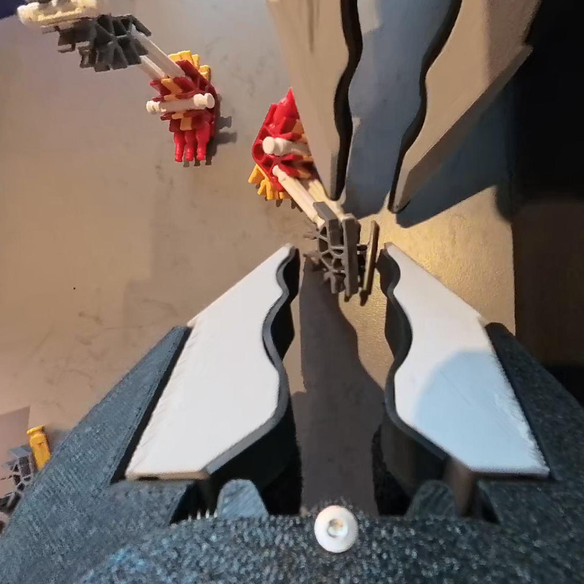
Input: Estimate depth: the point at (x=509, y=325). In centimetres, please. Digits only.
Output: 12.9
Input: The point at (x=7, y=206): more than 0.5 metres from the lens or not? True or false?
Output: false
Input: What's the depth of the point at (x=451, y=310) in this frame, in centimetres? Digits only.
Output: 9.4
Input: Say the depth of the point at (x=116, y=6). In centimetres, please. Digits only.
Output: 22.6
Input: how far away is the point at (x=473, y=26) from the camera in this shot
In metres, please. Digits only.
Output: 0.087
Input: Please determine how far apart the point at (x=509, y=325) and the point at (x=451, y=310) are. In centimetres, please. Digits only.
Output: 5.3
